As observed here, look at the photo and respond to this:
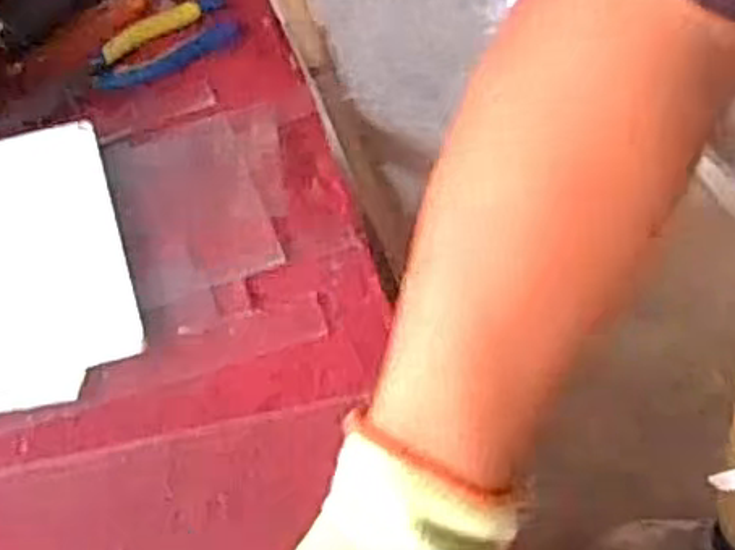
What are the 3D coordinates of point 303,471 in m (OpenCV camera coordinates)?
(-0.039, 0.117, 0.596)

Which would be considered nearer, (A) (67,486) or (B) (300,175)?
(A) (67,486)

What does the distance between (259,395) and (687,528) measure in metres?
0.960

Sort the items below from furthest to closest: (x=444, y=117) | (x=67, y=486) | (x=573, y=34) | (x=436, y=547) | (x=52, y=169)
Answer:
(x=444, y=117), (x=52, y=169), (x=67, y=486), (x=436, y=547), (x=573, y=34)

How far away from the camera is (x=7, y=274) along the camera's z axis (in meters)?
0.629

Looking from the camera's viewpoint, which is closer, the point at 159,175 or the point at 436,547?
the point at 436,547

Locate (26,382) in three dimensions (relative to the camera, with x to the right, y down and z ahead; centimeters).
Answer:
(-21.2, 6.7, 60.3)

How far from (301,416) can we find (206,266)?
12.0 centimetres

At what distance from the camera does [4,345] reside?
0.611 m

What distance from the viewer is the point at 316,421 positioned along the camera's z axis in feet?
1.995

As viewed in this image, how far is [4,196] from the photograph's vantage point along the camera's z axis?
2.122ft

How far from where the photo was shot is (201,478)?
0.591m

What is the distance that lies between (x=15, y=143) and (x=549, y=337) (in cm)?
43.1

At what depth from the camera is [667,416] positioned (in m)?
1.397

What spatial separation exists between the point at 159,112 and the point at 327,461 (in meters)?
0.282

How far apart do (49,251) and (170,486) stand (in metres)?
0.175

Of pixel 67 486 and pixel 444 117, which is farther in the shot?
pixel 444 117

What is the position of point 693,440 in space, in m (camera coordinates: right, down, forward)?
(0.442, 0.224, 1.391)

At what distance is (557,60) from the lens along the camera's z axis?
342 mm

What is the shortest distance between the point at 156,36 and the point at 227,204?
0.161m

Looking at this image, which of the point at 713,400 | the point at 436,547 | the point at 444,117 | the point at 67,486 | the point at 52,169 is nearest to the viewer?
the point at 436,547

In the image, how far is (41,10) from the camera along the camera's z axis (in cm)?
72.7

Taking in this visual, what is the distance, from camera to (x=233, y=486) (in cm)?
58.9
